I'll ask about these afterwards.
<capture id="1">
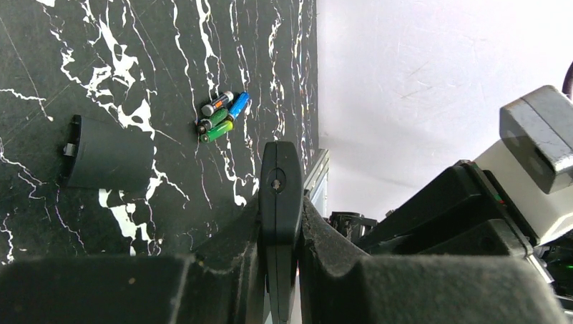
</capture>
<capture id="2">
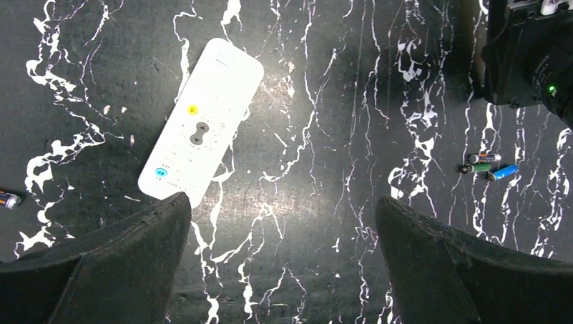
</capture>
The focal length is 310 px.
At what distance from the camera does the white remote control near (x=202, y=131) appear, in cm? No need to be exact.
24 cm.

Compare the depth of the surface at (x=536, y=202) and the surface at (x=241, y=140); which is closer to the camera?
Looks like the surface at (x=241, y=140).

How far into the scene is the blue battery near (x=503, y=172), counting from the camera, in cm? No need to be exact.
38 cm, roughly.

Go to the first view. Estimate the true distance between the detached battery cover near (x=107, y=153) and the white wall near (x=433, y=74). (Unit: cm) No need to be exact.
The distance is about 63 cm.

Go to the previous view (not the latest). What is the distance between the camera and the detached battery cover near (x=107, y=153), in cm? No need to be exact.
Roughly 18 cm from the viewpoint.

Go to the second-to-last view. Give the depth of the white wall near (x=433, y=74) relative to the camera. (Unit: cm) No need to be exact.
Estimated at 63 cm.

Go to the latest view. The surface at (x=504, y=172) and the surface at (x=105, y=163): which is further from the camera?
The surface at (x=504, y=172), by depth.

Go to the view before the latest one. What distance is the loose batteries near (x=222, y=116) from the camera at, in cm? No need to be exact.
The camera is 29 cm from the loose batteries near (x=222, y=116).

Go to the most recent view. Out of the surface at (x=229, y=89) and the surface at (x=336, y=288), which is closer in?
The surface at (x=229, y=89), by the look of it.

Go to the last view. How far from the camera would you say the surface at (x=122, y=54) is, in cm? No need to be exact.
23 cm.

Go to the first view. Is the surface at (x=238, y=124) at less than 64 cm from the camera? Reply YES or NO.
YES

